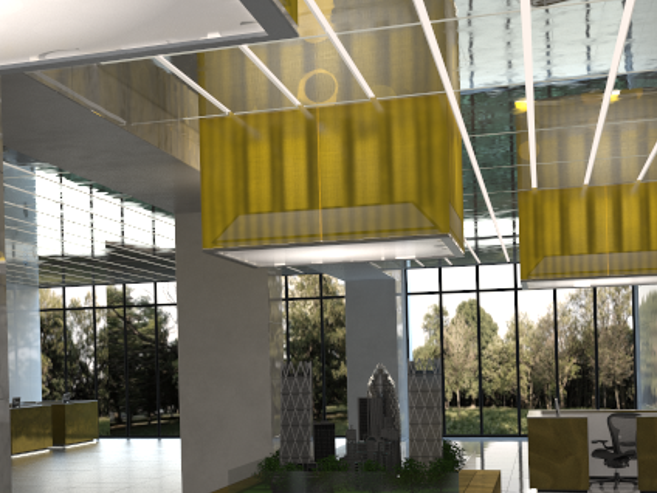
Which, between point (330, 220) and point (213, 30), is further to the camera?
point (330, 220)

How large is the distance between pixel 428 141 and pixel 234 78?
2.99 m

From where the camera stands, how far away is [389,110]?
17751 mm

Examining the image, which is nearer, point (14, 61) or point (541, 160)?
point (14, 61)

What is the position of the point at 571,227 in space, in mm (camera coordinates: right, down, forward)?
(4433, -304, 28104)

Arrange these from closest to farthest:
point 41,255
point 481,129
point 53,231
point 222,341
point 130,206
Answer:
point 481,129 < point 222,341 < point 130,206 < point 53,231 < point 41,255

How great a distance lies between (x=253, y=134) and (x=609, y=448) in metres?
14.5

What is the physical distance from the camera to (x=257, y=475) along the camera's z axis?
18.3 metres

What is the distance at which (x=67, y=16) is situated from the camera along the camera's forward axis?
5.86 m

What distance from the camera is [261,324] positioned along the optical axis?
23732 millimetres

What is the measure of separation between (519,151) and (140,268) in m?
22.6

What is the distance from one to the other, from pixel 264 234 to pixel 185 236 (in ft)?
21.1

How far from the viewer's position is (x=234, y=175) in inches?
707

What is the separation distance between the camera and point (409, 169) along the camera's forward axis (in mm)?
17653

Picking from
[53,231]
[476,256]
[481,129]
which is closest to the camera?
[481,129]

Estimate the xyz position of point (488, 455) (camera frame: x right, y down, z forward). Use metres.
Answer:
(4.27, 5.82, 39.25)

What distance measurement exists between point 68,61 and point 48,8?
0.90 m

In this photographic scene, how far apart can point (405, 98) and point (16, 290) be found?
3312cm

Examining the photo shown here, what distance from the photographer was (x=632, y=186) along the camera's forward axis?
28.0 metres

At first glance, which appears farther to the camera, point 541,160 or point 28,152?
point 541,160

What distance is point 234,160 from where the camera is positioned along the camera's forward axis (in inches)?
707

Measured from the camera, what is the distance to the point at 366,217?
1768cm

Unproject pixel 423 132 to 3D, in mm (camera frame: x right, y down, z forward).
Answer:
(1095, -1386, 17662)
